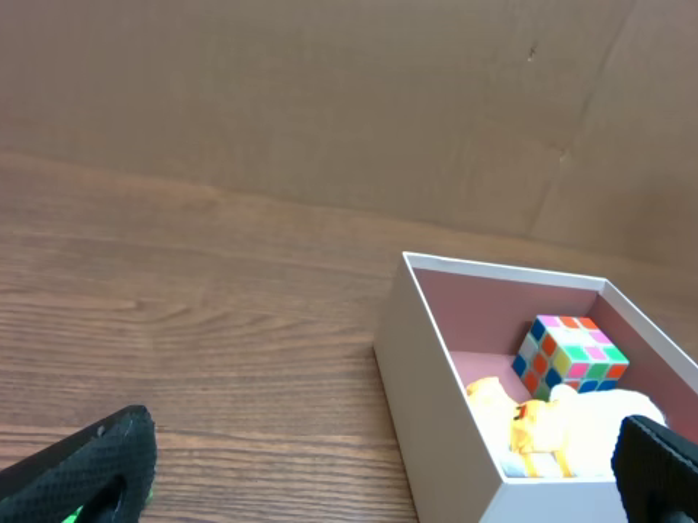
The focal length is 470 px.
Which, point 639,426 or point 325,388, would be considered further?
point 325,388

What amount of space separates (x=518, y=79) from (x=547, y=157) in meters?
0.12

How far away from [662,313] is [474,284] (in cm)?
35.4

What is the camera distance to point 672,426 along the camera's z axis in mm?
297

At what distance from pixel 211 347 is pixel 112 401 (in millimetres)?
75

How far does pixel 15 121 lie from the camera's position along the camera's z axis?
534 mm

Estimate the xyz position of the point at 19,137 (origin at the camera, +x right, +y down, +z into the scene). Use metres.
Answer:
(-0.358, -0.136, 0.544)

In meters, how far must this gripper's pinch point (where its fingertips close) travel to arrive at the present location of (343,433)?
0.23

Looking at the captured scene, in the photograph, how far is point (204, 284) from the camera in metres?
0.42

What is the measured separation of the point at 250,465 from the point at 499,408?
0.16 m

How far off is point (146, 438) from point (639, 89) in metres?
0.68

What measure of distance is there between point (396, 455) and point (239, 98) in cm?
41.8

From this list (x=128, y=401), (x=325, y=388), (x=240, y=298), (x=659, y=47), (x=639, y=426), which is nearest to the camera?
(x=639, y=426)

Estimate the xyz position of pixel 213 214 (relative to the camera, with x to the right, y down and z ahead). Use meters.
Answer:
(-0.146, -0.051, 0.526)

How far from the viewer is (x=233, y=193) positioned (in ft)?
1.91

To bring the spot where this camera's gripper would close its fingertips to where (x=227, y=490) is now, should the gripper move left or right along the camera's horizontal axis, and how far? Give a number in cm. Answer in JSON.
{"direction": "left", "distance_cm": 7.2}

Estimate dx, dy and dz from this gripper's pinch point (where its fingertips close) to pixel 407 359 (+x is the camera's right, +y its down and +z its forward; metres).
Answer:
(0.032, 0.030, 0.210)

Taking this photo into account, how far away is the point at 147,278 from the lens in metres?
0.41

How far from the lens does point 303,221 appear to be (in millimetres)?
560

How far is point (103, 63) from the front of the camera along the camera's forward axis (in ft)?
1.68

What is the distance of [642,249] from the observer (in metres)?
0.70

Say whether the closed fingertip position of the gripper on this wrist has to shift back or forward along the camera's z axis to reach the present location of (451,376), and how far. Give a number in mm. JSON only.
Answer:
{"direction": "forward", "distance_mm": 145}

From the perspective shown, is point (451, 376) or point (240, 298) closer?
point (451, 376)

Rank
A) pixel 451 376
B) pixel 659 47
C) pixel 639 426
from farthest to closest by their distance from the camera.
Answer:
pixel 659 47 > pixel 451 376 > pixel 639 426

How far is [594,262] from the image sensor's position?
0.64m

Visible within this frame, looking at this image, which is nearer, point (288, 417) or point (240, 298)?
point (288, 417)

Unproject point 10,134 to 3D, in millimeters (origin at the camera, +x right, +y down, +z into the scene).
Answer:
(-366, -138, 541)
